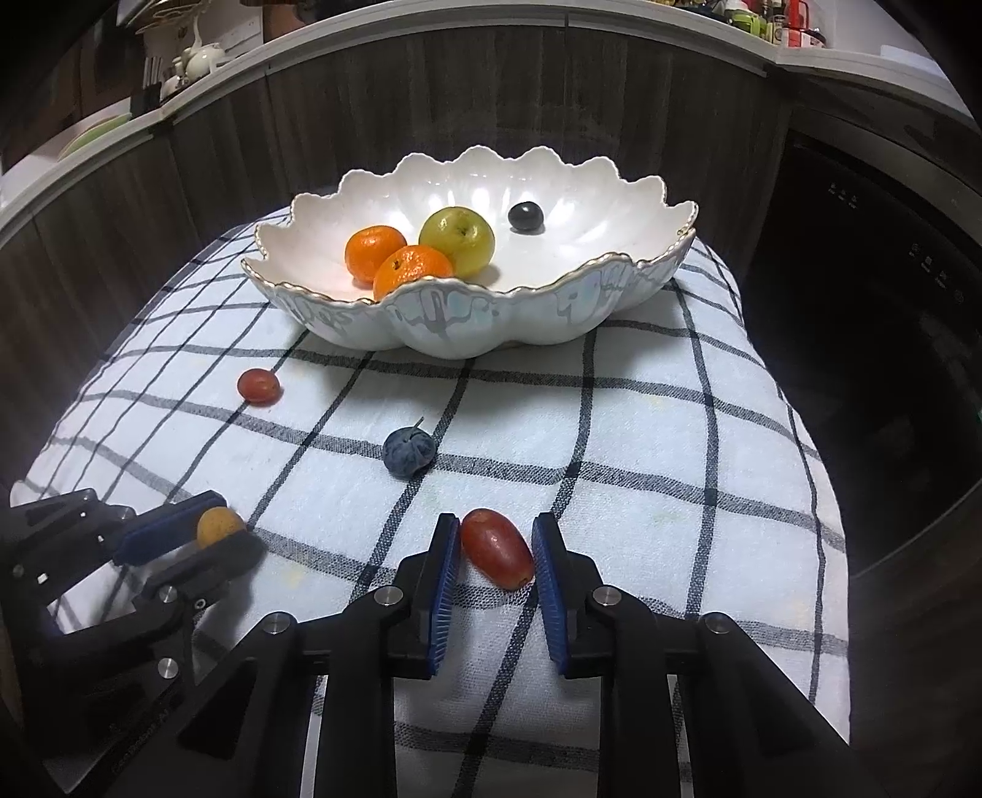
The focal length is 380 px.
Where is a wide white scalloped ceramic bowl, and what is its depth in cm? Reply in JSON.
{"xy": [612, 242], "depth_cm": 24.7}
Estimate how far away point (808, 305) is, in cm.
41.8
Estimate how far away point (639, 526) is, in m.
0.130
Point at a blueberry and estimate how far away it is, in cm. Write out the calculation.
Position in the image: (407, 450)
Endpoints: (384, 464), (431, 437)
Apparent size = √((431 − 384)² + (464 − 437)²) = 54 px
Real size ≈ 2.2 cm
Depth = focal length × real size / apparent size = 380 × 2.2 / 54 = 15.5 cm
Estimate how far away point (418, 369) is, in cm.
19.2
